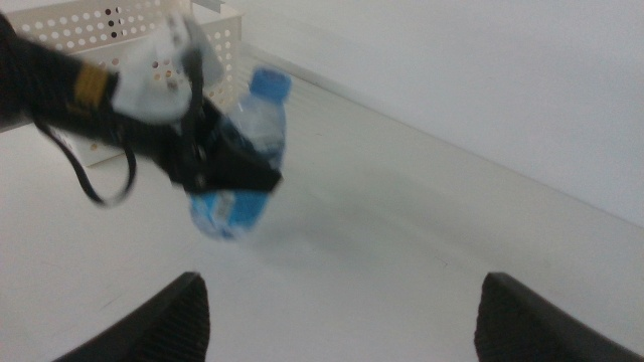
<question>How far is the blue cap from me, looking through this camera, in inches? Digits only.</question>
<answer>13.4</answer>
<question>Teleop here, how wide is the blue cap so I can set the jaws, in inches? Digits only.</question>
<answer>1.2</answer>
